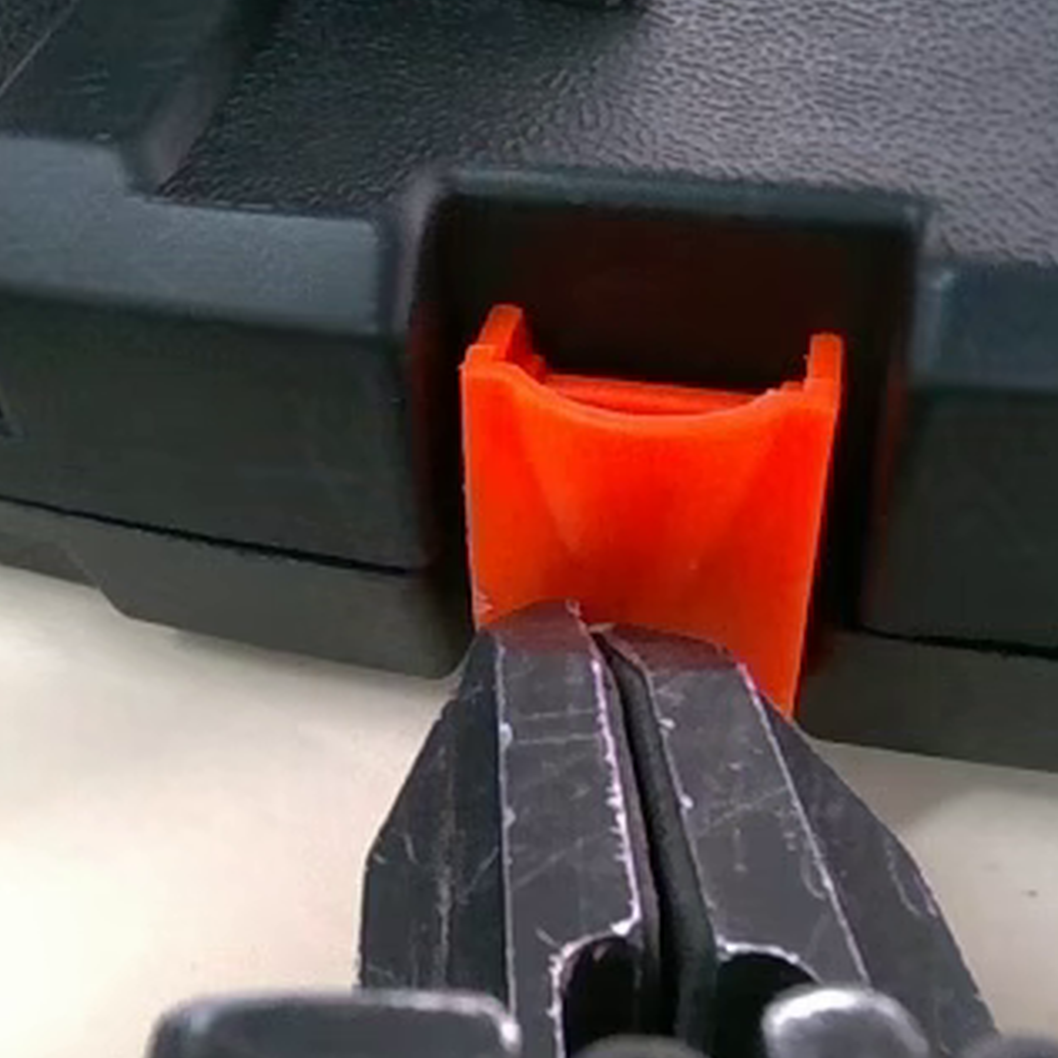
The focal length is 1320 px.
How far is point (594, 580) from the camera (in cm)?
10.5
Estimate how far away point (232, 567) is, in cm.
12.4
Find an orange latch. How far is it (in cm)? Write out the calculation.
Position in the image: (647, 507)
Edge pixels: (462, 494), (826, 525)
Size in pixels = √((826 − 462)² + (525 − 494)²) = 365 px
Real size ≈ 2.8 cm
Distance = focal length × real size ÷ size in pixels = 1320 × 2.8 ÷ 365 = 10.1 cm
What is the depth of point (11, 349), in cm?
10.9
